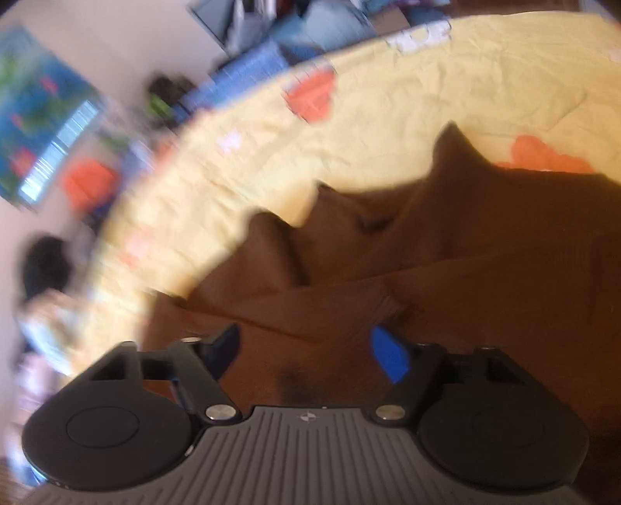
Question: Compared with the surface at (205,258), is the garment at (446,264) farther from the camera? Return a boolean.
Answer: False

Question: What's the range from the camera to the surface at (435,126)?
Answer: 22.4 centimeters.

Question: how far away is the surface at (347,303) from the surface at (435,126)
Answer: 17.9 centimeters.

